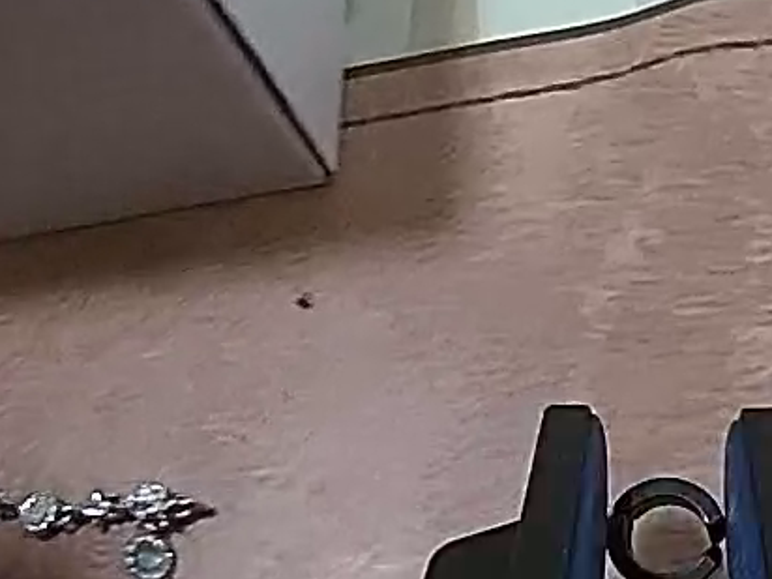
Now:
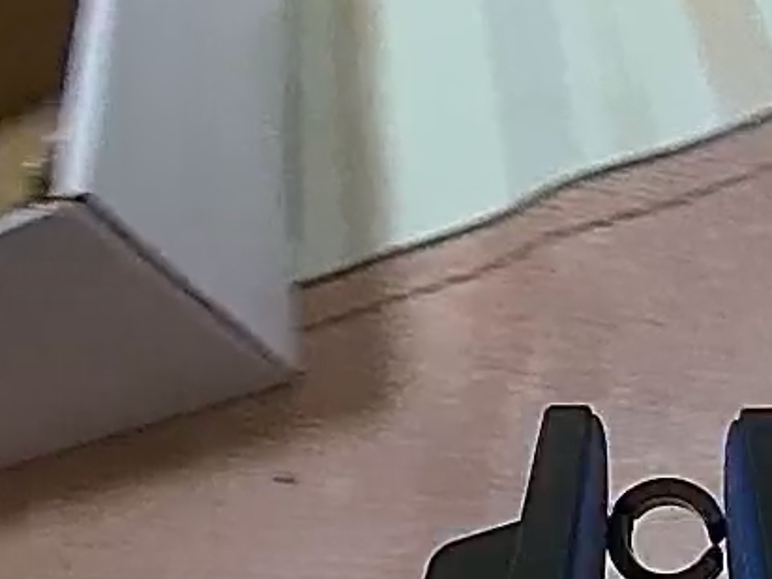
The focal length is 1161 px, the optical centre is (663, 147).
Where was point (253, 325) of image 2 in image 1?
[298, 103]
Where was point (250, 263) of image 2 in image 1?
[303, 28]
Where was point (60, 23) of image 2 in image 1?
out of view
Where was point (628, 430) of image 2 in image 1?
[764, 291]
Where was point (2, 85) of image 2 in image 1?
out of view
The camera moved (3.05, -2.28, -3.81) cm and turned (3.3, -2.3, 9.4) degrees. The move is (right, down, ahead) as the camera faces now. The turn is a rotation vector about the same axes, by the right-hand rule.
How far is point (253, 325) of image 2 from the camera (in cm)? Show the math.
In image 1: (298, 103)
Lens distortion: too large to triangulate
Depth by eye ≈ 21.1 cm
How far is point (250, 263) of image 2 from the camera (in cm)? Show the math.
In image 1: (303, 28)
Lens distortion: too large to triangulate
Depth by eye ≈ 21.9 cm
